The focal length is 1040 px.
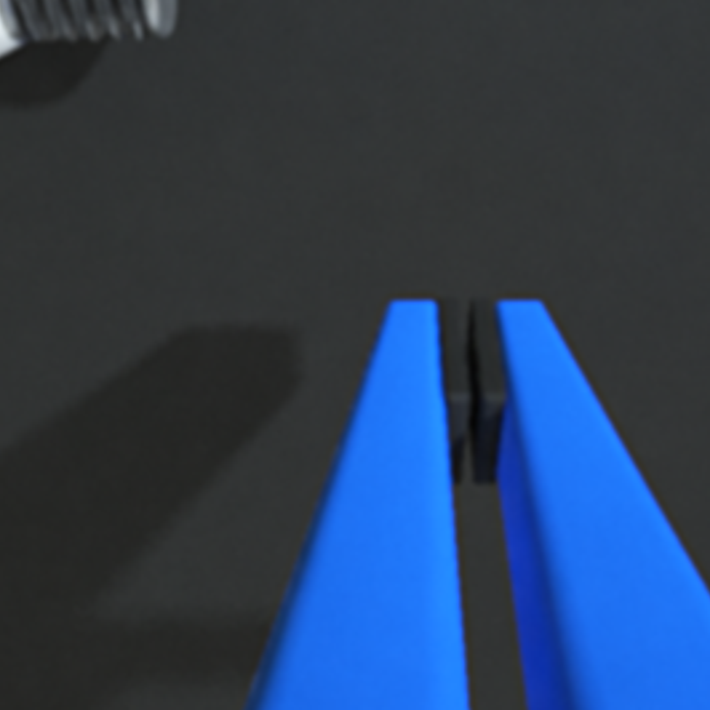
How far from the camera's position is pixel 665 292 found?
0.459 feet

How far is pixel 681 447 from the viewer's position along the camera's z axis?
0.533 feet

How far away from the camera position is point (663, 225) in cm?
13.2

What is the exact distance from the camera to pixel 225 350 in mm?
146

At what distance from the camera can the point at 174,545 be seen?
177 millimetres

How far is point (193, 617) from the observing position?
0.630 feet

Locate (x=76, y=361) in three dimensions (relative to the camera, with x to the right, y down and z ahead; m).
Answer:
(-0.039, 0.001, 0.147)

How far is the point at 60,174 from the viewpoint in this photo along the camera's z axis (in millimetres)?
125

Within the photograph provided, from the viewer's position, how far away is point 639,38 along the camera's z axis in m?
0.113

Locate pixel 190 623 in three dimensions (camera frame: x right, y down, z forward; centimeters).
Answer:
(-2.9, 4.7, 19.3)

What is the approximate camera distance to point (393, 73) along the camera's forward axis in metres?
0.116

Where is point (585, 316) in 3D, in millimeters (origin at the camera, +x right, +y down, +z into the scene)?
(32, -6, 143)
